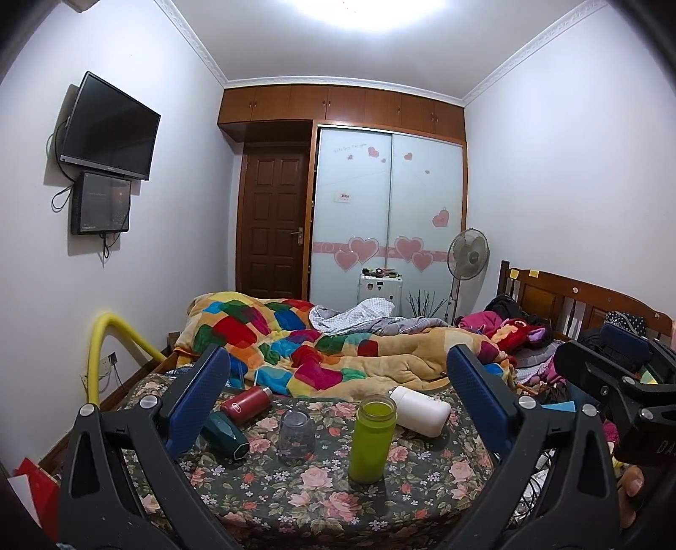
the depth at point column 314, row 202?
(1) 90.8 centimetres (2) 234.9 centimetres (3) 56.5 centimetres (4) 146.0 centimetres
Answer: 2
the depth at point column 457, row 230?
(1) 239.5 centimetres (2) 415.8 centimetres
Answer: 1
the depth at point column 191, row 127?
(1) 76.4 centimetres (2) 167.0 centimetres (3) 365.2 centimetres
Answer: 2
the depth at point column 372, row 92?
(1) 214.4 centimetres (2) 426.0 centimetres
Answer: 1
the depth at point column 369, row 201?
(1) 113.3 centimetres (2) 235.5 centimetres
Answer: 2
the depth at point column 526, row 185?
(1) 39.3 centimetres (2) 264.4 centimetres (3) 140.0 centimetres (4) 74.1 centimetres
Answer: 3
